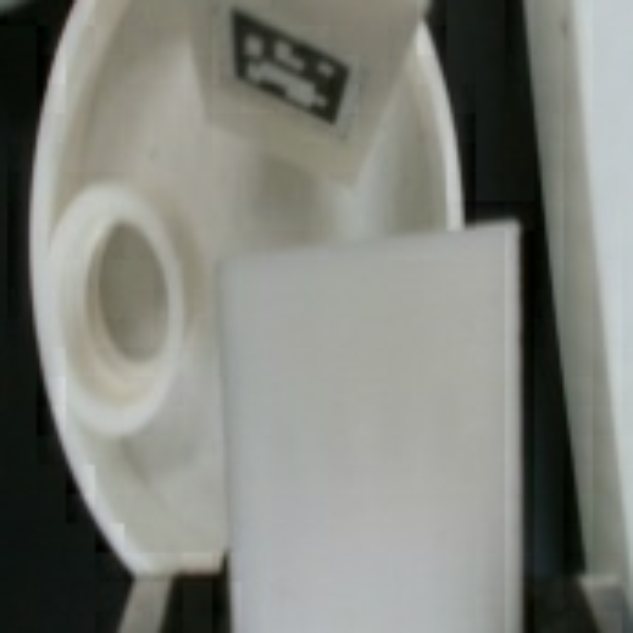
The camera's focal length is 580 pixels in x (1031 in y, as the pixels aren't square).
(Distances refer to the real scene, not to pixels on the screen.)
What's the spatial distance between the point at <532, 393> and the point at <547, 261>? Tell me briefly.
They're about 2.2 cm apart.
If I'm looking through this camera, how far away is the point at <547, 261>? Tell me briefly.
Estimated at 16.7 cm.
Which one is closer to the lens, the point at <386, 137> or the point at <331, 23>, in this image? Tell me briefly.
The point at <331, 23> is the nearer one.
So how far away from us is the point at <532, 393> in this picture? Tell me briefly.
Close to 17.1 cm.
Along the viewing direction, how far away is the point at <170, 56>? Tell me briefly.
The camera is 15.3 cm from the point at <170, 56>.
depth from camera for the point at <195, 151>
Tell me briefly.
About 15.3 cm.
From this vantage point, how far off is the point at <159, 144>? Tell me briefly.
Its depth is about 15.3 cm.
